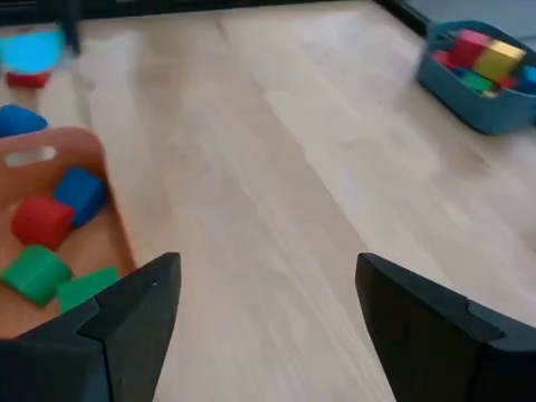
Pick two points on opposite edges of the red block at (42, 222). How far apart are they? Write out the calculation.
Actual size ≈ 3.4 cm
Edge pixels: (39, 244), (47, 196)
Size in pixels = sqrt((47 - 39)^2 + (244 - 196)^2) = 49 px
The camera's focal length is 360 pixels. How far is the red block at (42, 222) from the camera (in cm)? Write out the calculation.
Depth = focal length * actual size / size in pixels = 360 * 3.4 / 49 = 25.0 cm
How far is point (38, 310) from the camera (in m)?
0.24
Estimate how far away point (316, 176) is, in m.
0.34
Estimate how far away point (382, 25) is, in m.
0.56
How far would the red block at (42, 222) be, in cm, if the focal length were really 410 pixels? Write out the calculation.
Depth = focal length * actual size / size in pixels = 410 * 3.4 / 49 = 28.4 cm
